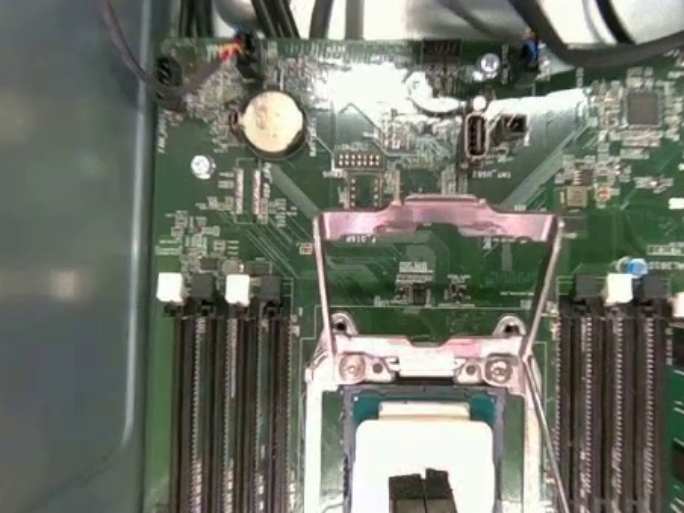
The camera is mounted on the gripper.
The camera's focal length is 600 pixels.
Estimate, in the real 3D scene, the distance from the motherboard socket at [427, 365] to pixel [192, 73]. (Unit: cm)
Roughly 12.4cm in a straight line.
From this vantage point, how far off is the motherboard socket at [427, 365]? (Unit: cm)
18.7cm from the camera.
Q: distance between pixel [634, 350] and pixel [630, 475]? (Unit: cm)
~4.0cm
